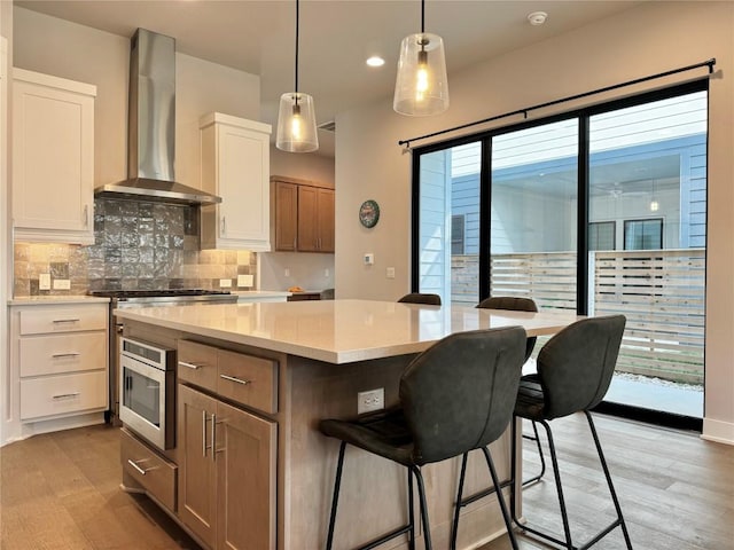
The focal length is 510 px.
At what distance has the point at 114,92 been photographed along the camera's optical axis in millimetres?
4180

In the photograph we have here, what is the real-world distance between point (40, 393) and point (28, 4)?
2757 millimetres

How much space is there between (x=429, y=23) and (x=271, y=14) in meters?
1.21

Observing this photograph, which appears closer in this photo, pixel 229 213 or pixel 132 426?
pixel 132 426

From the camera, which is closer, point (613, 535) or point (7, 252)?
point (613, 535)

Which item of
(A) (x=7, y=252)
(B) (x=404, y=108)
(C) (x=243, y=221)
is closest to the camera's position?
(B) (x=404, y=108)

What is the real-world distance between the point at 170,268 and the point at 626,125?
12.8 ft

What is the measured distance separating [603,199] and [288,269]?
15.3 feet

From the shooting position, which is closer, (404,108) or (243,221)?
(404,108)

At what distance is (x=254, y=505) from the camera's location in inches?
60.2

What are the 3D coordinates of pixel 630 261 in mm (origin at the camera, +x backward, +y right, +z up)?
(-3793, 1954, 98)

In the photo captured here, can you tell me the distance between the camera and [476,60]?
461cm

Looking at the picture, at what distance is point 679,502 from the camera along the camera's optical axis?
232 cm

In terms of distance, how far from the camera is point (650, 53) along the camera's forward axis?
3564 millimetres

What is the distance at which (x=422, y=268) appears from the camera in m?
5.37

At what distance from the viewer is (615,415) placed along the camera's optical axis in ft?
12.4

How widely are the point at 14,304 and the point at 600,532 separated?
136 inches

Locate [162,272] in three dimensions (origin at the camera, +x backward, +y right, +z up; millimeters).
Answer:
(-4480, -1795, 25)

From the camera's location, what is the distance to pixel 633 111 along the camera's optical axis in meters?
3.77

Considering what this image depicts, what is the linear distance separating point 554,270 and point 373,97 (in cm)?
278

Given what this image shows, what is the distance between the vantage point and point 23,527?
2.10 meters

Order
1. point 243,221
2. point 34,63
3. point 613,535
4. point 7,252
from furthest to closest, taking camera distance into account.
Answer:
point 243,221, point 34,63, point 7,252, point 613,535

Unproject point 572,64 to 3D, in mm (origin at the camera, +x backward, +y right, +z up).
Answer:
(-4004, 1613, 1649)
